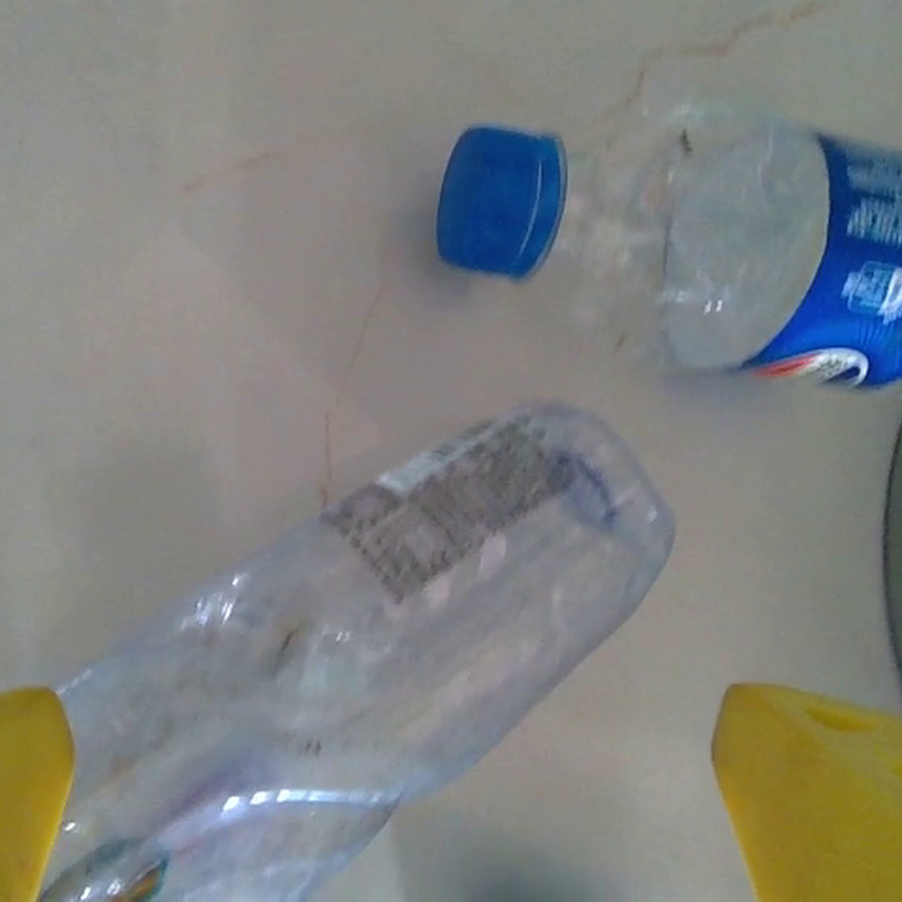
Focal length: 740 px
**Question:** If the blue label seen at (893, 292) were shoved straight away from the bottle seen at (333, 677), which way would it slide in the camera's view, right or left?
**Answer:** right

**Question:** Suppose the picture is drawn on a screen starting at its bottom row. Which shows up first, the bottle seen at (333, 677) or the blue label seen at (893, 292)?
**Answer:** the bottle

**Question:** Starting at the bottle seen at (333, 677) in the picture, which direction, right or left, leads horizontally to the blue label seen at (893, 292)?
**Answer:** right

